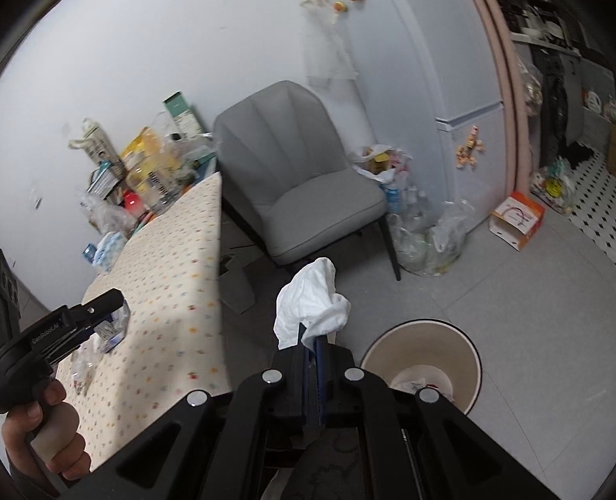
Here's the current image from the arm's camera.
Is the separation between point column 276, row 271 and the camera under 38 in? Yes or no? No.
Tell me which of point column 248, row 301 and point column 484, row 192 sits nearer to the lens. Point column 484, row 192.
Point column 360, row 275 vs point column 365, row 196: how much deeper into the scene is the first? 13.4 in.
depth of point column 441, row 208 38.3 in.
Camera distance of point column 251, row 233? 48.4 in.
